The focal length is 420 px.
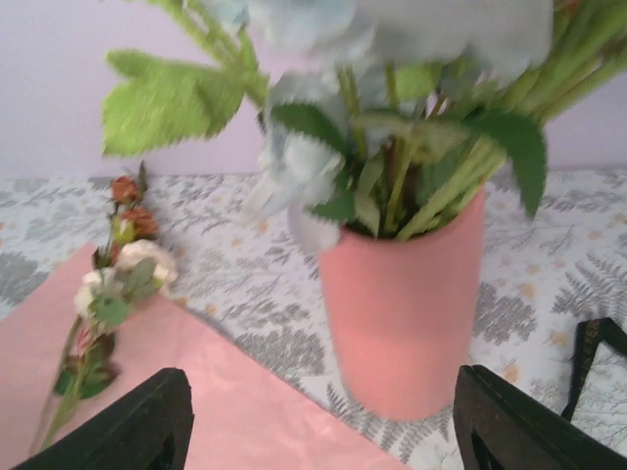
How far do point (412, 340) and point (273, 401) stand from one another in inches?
8.96

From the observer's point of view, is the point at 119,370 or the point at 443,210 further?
the point at 119,370

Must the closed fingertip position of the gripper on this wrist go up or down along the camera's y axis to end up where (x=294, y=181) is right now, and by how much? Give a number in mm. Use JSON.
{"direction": "up", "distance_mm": 55}

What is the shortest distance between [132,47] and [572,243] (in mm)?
556

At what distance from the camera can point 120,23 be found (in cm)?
46.5

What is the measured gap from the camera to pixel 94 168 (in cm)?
68.0

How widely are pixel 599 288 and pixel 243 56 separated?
1.488 feet

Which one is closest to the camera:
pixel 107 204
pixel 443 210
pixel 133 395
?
pixel 133 395

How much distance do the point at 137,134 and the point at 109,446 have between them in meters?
0.084

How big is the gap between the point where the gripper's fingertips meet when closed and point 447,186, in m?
0.092

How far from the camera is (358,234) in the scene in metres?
0.201

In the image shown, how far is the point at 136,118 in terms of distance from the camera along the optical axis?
12.0 centimetres

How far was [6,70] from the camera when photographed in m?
0.540

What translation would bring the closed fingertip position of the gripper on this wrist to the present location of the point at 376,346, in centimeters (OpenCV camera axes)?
(3.8, 3.8, 17.9)

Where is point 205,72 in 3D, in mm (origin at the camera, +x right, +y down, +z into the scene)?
(-35, -52, 135)

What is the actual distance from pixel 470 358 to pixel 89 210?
0.576m

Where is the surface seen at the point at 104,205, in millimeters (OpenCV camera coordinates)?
(-322, -46, 649)

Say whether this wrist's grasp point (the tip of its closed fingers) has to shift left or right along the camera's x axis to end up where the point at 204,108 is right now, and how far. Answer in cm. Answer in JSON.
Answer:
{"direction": "left", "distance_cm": 3.7}

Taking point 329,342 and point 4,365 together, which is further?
point 4,365

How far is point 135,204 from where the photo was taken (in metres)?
0.617

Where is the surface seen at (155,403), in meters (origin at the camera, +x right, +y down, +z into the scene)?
(-0.030, 0.032, 0.080)

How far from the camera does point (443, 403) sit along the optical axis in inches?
14.63

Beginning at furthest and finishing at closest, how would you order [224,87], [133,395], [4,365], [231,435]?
[4,365], [231,435], [224,87], [133,395]

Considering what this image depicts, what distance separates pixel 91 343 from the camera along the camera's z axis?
1.550ft

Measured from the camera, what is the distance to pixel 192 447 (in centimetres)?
41.6

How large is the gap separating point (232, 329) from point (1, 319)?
1.060 ft
